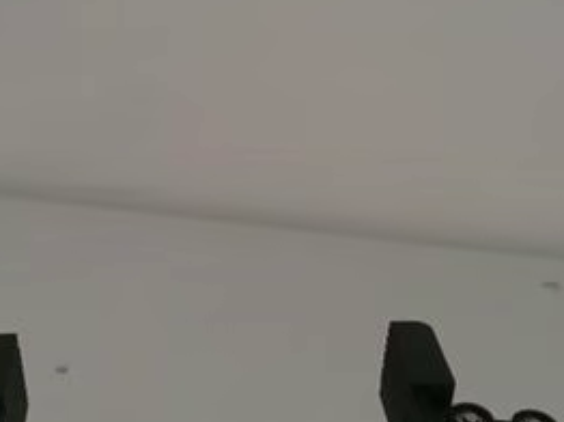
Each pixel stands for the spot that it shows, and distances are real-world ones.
* **est. distance point (332, 291) to point (496, 143):** 0.12m
* **est. distance point (173, 392) to point (5, 57):** 0.22m
* **est. distance point (506, 298) to point (74, 132):** 0.25m
* **closest between point (173, 392) and point (506, 298):** point (173, 392)
* **estimated depth of point (332, 291):** 0.42m
